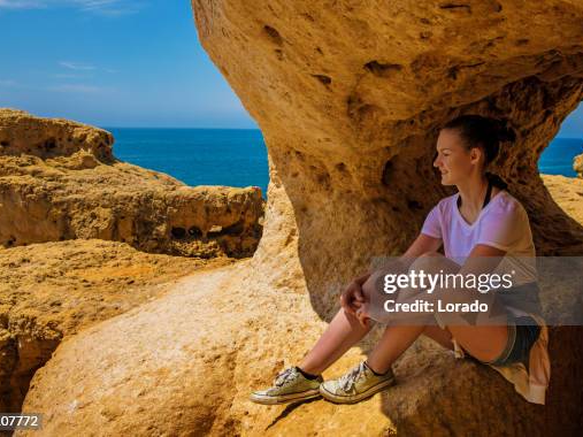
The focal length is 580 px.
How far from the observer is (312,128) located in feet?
10.8

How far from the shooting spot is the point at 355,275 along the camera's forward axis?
3.51 m

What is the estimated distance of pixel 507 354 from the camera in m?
2.18

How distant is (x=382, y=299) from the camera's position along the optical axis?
246 cm

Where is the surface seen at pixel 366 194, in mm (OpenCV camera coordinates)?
(466, -147, 3582)

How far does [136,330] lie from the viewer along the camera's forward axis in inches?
152

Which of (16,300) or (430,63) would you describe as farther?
(16,300)

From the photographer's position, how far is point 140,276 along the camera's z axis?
512 centimetres

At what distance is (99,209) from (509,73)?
17.7 feet

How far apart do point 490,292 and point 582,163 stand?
8.13 meters

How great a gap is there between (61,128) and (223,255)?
10.4 ft

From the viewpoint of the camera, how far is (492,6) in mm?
2208

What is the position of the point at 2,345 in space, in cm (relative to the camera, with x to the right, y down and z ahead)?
(-210, 93, 426)

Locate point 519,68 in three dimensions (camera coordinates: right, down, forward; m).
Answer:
(1.13, -0.74, 2.83)

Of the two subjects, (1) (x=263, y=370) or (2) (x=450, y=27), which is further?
(1) (x=263, y=370)

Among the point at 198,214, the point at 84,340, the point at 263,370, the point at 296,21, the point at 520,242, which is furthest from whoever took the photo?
the point at 198,214

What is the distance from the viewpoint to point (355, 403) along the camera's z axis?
2.49 meters

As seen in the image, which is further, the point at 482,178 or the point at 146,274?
the point at 146,274

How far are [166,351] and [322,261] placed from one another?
1103 millimetres

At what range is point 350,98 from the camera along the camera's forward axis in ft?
9.87

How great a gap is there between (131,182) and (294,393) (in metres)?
5.88

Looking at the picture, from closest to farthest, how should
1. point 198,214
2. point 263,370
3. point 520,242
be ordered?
1. point 520,242
2. point 263,370
3. point 198,214

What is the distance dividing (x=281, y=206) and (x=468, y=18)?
2136mm
